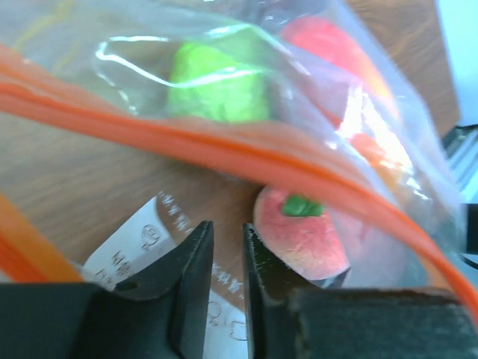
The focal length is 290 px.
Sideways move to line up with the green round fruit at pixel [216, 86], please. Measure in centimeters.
For the green round fruit at pixel [216, 86]: 0.8 centimeters to the left.
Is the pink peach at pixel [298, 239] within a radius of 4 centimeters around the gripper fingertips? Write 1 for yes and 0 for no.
0
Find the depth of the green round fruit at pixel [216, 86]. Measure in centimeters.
17.4 centimeters.
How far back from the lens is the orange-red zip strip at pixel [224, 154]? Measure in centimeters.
The orange-red zip strip at pixel [224, 154] sits about 20.4 centimeters away.
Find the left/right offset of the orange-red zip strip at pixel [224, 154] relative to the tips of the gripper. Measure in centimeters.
It's 0.5 centimeters to the left.
